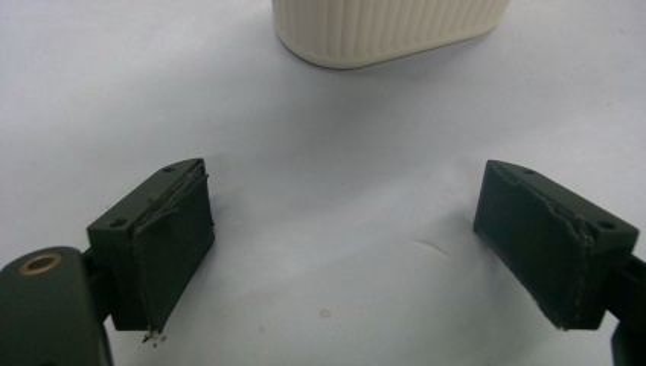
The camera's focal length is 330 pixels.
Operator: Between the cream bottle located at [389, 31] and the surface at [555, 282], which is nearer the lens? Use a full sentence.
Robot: The nearer to the camera, of the surface at [555, 282] and the cream bottle located at [389, 31], is the surface at [555, 282].
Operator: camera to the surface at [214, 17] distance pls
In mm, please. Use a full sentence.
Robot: The surface at [214, 17] is at a depth of 140 mm.
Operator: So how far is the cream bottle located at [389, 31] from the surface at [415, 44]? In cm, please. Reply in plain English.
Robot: Straight-line distance, the cream bottle located at [389, 31] to the surface at [415, 44]: 1.5 cm.
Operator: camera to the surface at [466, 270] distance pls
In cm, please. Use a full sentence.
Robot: The surface at [466, 270] sits 9.8 cm from the camera.
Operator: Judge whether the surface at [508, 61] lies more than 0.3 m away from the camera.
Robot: No.
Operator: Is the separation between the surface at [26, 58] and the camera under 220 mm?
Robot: Yes.
